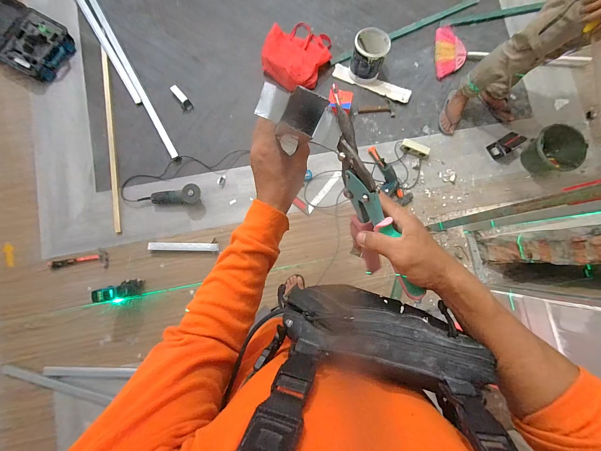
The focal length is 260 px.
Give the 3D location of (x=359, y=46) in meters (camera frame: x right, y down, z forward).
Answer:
(0.303, -0.928, 1.355)

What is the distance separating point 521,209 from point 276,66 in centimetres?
131.1

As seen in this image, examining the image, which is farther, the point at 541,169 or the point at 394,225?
the point at 541,169

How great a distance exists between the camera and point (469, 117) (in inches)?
59.90

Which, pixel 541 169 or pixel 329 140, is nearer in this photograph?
pixel 329 140

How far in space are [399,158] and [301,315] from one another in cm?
139.2

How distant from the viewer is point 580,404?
25.0 cm

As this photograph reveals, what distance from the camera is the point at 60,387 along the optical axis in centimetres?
115.5

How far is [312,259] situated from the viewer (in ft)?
4.715

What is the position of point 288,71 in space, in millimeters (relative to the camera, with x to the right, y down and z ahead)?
(-63, -795, 1356)

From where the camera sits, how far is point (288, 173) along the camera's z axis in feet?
1.167

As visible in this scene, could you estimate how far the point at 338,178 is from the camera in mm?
1405

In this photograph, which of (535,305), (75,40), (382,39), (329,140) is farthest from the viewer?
(75,40)

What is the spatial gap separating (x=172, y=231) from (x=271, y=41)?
1.216 m

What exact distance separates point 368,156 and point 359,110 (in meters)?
0.274

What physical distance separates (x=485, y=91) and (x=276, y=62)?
1.154 m

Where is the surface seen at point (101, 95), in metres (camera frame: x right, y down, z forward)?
(-1.144, -0.748, 1.503)

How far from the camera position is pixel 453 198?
4.778 ft

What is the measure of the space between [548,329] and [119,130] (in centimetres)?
229.3

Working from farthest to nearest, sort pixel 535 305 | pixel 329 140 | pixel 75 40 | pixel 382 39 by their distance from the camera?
pixel 75 40 → pixel 382 39 → pixel 535 305 → pixel 329 140

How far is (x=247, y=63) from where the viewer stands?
1.497 m

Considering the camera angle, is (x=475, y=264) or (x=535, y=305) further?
(x=475, y=264)

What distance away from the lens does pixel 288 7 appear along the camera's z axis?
1533 mm
